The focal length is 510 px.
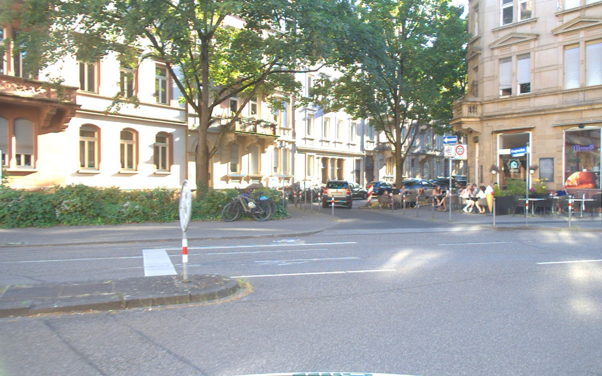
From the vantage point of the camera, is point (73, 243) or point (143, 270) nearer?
point (143, 270)

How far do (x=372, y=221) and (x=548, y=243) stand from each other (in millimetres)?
7854

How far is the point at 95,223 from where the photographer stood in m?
17.2

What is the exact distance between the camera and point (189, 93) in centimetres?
2755

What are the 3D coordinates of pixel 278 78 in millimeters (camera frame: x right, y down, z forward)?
(-1474, -5565, 27709)

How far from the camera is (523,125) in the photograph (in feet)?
86.0

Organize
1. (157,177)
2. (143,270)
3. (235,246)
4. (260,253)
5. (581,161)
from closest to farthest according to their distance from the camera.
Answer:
(143,270), (260,253), (235,246), (581,161), (157,177)

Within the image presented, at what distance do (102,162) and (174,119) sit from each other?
220 inches

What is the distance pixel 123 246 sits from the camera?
13.0 m

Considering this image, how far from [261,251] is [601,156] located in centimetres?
1891

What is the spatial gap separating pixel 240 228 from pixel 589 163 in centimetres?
2092

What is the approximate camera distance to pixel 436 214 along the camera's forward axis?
2356 cm

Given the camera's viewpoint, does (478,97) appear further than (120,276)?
Yes

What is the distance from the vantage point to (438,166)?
232ft

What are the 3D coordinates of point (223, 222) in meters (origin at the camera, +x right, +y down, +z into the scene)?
(-2.97, 1.29, 18.11)

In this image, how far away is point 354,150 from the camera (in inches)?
1967

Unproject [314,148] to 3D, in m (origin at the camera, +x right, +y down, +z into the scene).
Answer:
(0.74, -3.05, 43.82)

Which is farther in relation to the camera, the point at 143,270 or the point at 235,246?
the point at 235,246

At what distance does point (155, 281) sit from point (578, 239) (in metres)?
12.0

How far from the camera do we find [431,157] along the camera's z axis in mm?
68168

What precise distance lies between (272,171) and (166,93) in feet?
35.8

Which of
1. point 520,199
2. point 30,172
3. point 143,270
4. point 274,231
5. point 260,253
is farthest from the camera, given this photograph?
point 30,172

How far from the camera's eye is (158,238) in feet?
46.8
